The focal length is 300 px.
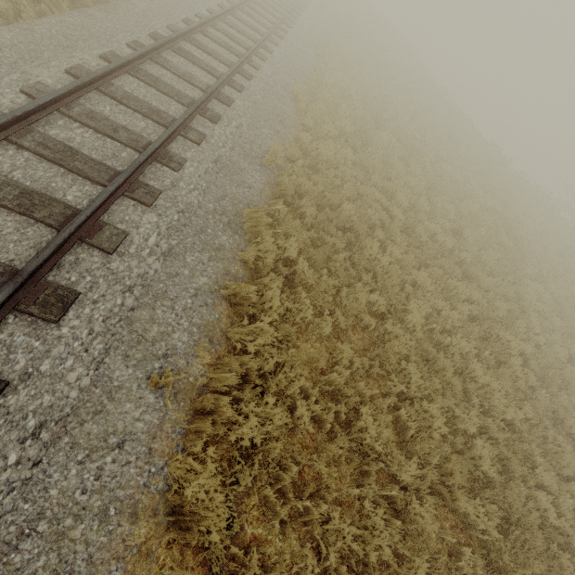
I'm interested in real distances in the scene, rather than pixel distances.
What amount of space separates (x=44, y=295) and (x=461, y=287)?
8851 millimetres

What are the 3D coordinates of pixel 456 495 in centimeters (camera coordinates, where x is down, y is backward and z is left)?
(320, -453, -261)

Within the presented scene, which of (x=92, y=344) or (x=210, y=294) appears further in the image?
(x=210, y=294)

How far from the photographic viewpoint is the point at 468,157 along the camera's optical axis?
18924 millimetres

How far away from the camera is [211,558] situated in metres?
3.20

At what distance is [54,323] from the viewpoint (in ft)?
10.4

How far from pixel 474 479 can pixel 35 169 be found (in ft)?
28.7

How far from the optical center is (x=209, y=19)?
933cm

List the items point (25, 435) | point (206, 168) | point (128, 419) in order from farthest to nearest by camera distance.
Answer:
point (206, 168), point (128, 419), point (25, 435)

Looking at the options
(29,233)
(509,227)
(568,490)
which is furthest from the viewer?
(509,227)

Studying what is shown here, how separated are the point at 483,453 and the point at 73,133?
8710 millimetres

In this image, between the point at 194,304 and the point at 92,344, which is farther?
the point at 194,304

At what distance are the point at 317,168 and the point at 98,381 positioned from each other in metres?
7.86

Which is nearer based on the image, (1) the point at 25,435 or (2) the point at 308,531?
(1) the point at 25,435

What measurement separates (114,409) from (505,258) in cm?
1376

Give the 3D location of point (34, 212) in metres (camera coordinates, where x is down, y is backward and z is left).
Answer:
(-0.92, -3.68, 3.10)

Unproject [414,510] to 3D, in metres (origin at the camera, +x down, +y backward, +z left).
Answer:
(3.23, -4.28, -1.84)

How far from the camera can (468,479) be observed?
543cm

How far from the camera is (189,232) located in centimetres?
488

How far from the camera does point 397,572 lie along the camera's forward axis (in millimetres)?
3976

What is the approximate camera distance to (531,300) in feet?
34.2

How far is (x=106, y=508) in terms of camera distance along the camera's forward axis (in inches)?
107
